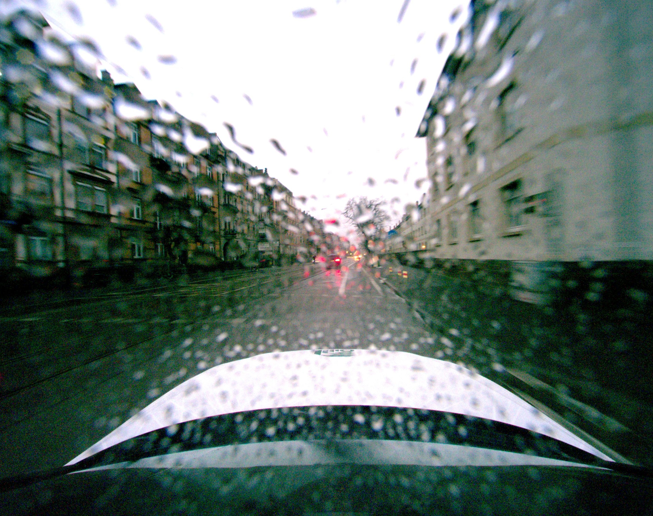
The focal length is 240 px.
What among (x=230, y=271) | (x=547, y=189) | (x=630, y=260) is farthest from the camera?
(x=230, y=271)

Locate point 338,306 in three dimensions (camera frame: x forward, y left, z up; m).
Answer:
(7.48, -0.21, -1.52)

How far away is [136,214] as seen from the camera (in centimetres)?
2372

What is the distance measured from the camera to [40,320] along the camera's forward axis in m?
7.09

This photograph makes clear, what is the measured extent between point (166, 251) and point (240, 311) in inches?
976

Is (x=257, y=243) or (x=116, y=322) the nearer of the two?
(x=116, y=322)

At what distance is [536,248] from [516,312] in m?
2.16

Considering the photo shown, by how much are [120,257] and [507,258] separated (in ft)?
91.2

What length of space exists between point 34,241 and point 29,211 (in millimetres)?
2061

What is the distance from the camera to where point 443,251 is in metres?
14.9

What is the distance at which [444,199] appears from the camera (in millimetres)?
14258

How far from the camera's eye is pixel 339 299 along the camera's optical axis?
8.57 metres

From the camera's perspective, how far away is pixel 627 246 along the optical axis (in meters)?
5.18

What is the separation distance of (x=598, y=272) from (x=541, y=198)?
2011 mm

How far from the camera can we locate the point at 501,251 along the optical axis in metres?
8.43

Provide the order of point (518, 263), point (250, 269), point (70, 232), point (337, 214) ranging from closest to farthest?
point (518, 263) → point (70, 232) → point (250, 269) → point (337, 214)

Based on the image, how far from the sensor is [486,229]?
944 centimetres

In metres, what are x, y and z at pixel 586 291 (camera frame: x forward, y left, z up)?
(5.55, -5.80, -0.79)

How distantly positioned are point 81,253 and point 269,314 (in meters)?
21.0

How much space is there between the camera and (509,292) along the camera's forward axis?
787 centimetres

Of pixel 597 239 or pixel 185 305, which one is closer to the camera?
pixel 597 239

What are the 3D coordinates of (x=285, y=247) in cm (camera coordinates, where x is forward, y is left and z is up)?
(6509, 1205, 241)

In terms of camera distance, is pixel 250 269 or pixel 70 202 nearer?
pixel 70 202
